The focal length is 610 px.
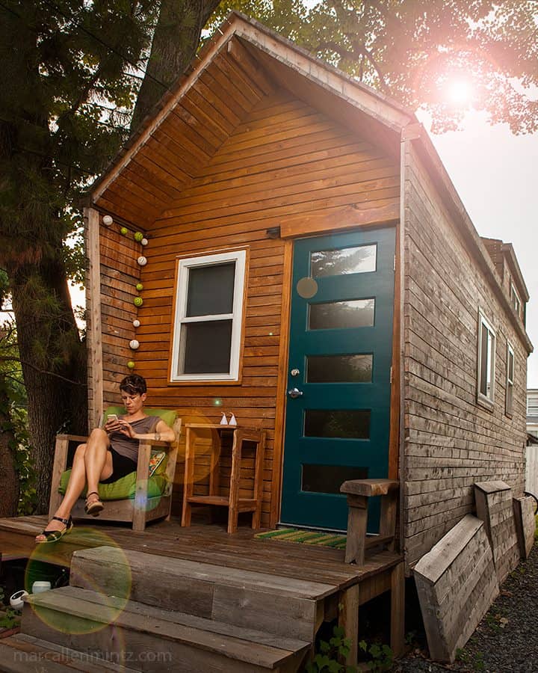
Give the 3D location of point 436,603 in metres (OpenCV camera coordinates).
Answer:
(1.03, 1.64, 3.76)

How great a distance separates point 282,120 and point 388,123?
4.66 feet

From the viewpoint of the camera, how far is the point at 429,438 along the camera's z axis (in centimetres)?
454

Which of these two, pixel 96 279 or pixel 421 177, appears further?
pixel 96 279

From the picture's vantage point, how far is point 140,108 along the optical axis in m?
7.35

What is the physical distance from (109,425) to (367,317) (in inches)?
83.4

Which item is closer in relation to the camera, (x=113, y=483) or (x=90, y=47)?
(x=113, y=483)

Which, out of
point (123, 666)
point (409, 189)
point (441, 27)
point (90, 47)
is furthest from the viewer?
point (441, 27)

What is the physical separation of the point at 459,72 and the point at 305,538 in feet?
40.3

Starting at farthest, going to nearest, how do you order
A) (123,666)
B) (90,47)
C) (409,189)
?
1. (90,47)
2. (409,189)
3. (123,666)

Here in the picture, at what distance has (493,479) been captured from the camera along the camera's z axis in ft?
25.3

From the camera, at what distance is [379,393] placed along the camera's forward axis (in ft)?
14.9

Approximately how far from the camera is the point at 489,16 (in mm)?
12977

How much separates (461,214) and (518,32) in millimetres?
9706

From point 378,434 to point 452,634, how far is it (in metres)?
1.37

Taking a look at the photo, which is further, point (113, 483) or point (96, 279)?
point (96, 279)

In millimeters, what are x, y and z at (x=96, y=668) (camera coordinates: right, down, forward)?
(-756, 1451, 2664)

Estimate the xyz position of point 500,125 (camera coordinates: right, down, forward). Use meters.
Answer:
(5.32, -4.86, 14.04)

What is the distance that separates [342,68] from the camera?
13.7 metres

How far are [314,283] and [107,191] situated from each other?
6.65 feet

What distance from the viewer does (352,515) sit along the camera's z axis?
3604 millimetres

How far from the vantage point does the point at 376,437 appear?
4496 mm

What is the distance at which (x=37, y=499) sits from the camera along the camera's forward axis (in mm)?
6387
